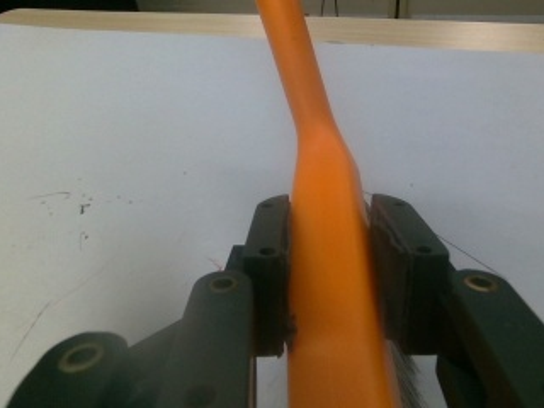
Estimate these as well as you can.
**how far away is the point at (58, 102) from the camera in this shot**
From where the picture was taken, the point at (58, 102) is about 0.325 m away.

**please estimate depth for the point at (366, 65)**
The point at (366, 65) lies at roughly 0.291 m from the camera.

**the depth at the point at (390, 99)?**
In this image, the depth of the point at (390, 99) is roughly 0.256 m.

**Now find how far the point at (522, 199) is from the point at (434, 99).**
The direct distance between the point at (434, 99) and the point at (522, 199) works out to 0.099 m.

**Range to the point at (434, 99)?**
Measured from the camera, the point at (434, 99) is 0.248 m away.

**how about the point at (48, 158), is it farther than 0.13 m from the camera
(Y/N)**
Y

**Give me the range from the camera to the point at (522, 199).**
The point at (522, 199) sits 0.181 m from the camera.

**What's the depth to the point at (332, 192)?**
The point at (332, 192) appears at a camera distance of 0.113 m.

